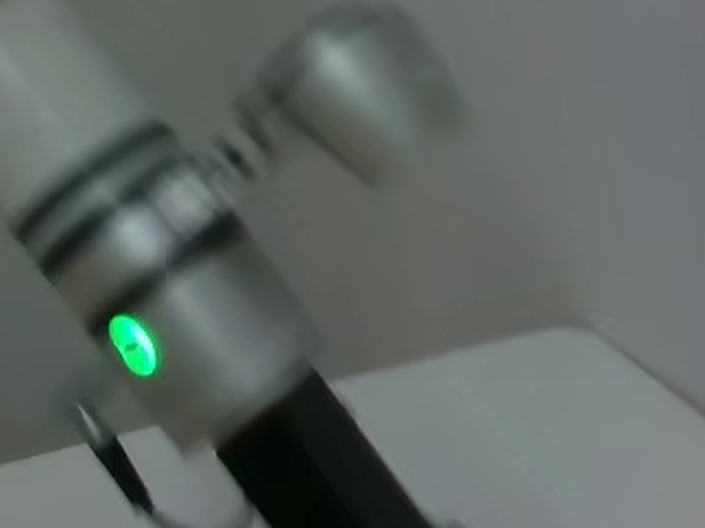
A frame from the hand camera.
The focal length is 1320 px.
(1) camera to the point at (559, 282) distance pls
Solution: Looks like 818mm.
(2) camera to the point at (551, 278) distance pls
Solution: Looks like 827mm.
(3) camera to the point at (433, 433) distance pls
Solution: Looks like 749mm.
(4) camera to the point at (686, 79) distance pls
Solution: Looks like 636mm.
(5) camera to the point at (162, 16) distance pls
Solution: Looks like 1165mm.
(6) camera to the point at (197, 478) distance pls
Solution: Looks like 728mm.
